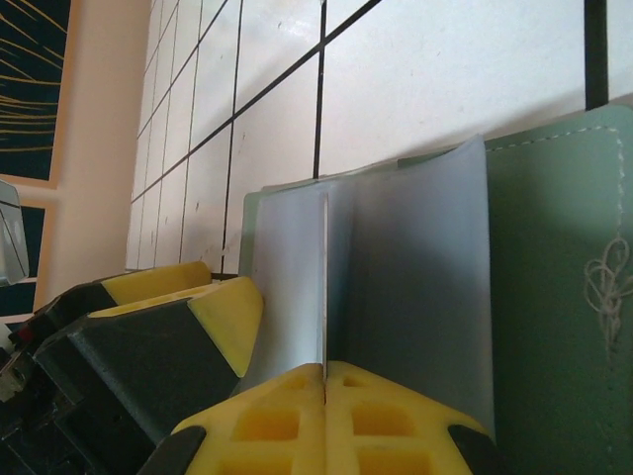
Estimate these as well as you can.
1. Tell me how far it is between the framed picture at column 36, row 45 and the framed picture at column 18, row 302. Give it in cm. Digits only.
38.8
